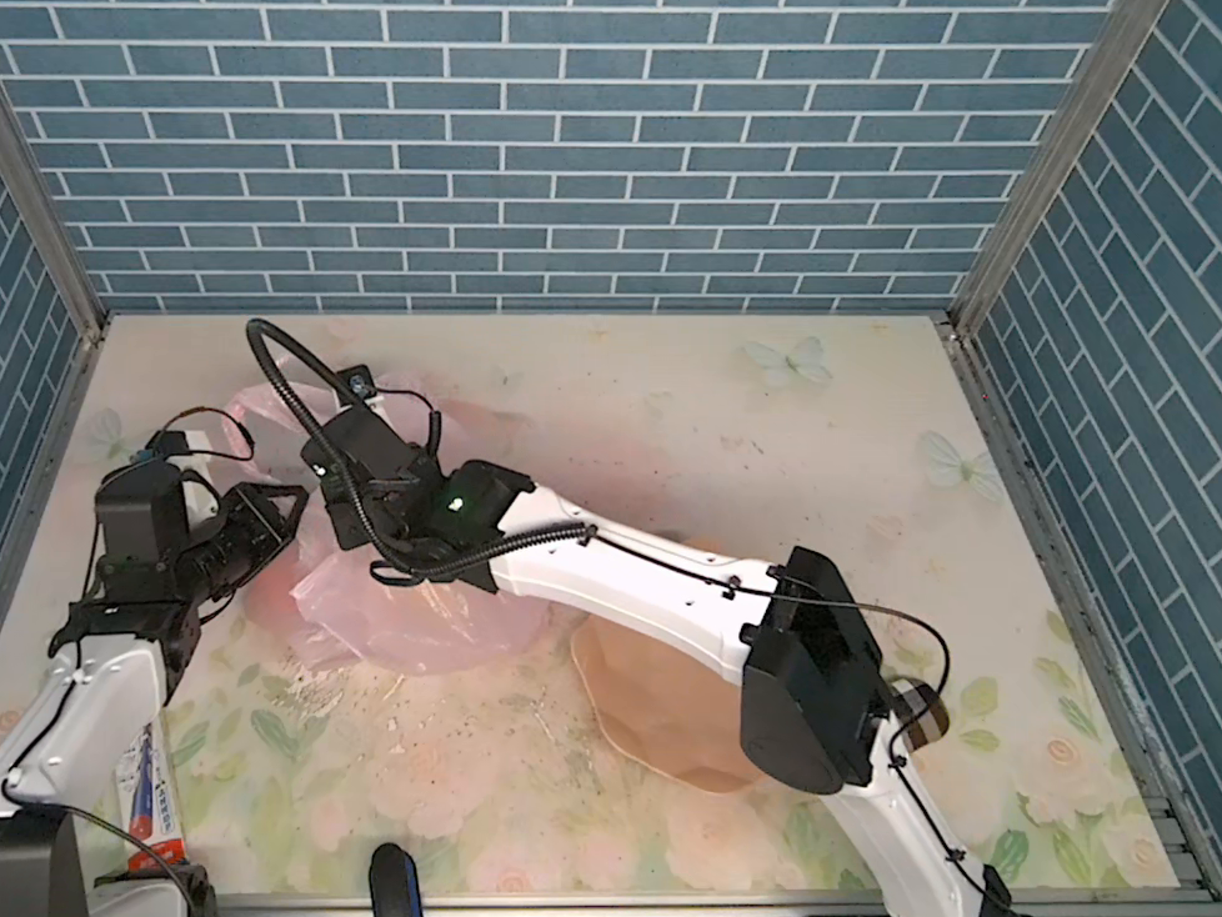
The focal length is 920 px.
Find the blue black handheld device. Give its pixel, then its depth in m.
(394, 886), 0.773 m
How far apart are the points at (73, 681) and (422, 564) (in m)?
0.224
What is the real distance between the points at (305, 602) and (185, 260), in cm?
59.8
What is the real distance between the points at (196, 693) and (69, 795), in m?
0.445
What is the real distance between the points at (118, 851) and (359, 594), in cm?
30.2
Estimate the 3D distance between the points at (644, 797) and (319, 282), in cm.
74.9
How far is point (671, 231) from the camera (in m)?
1.167
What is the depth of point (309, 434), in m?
0.627
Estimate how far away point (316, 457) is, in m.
0.639
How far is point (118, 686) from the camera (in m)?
0.565
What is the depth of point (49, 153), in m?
1.075
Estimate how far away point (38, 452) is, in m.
1.148
